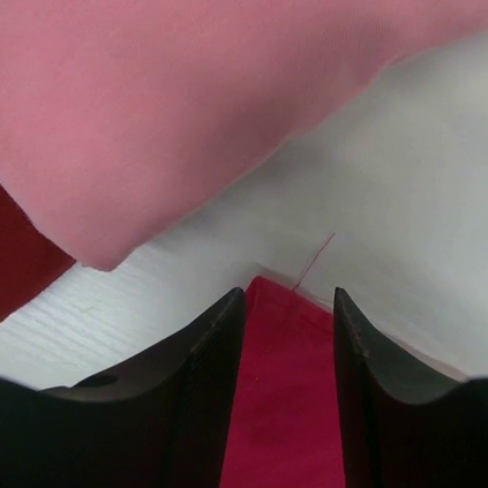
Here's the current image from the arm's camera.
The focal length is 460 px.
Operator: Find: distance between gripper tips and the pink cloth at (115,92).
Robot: about 7.9 centimeters
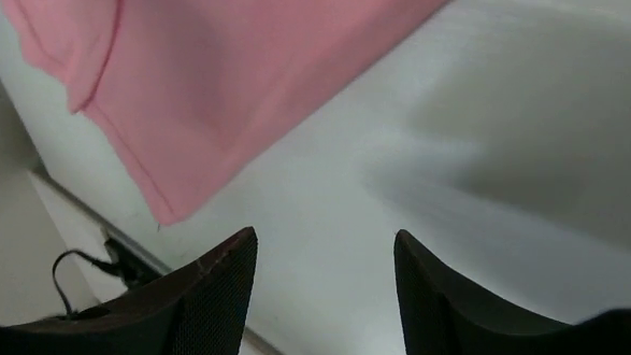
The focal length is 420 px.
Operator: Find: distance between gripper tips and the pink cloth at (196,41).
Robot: about 12.7 centimeters
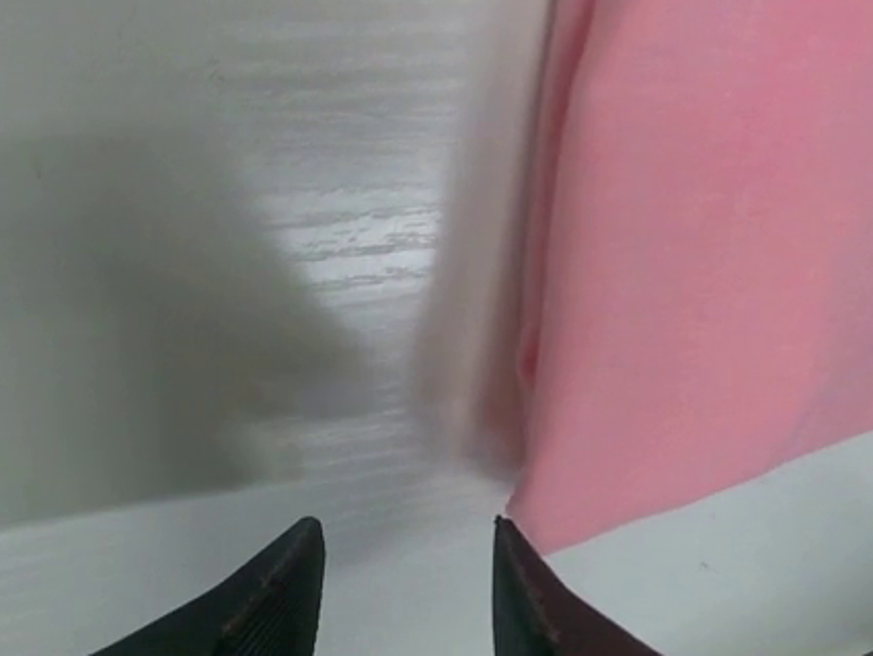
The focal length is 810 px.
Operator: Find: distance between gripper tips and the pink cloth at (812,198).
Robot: about 11.0 centimeters
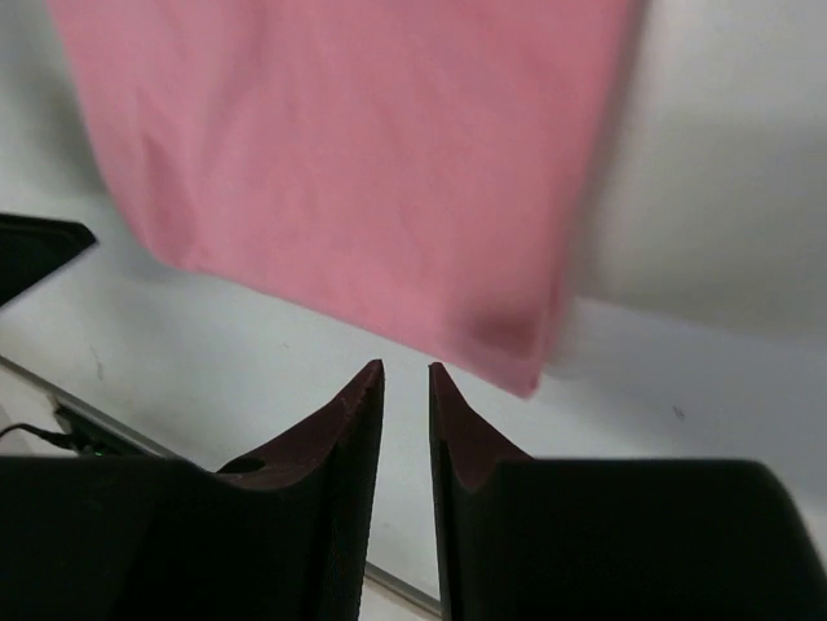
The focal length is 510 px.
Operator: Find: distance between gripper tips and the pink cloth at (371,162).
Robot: about 6.9 centimeters
